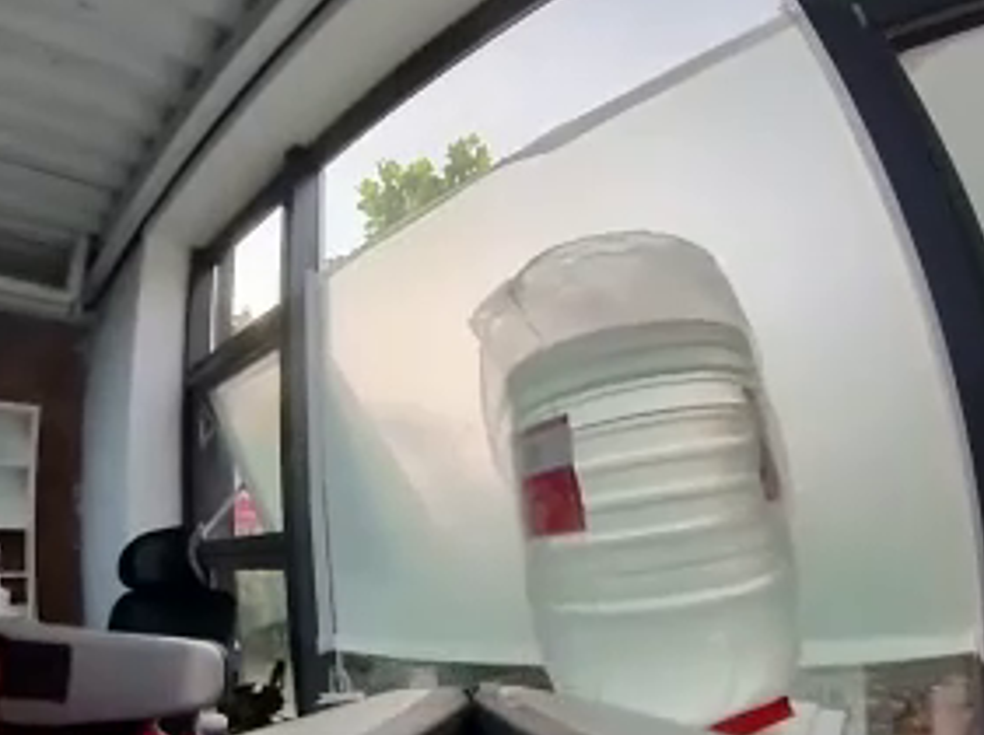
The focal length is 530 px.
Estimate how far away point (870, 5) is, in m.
0.66
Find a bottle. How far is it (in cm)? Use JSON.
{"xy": [653, 484], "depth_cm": 39.7}
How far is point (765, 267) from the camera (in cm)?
87.2
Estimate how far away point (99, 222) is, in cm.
253.6
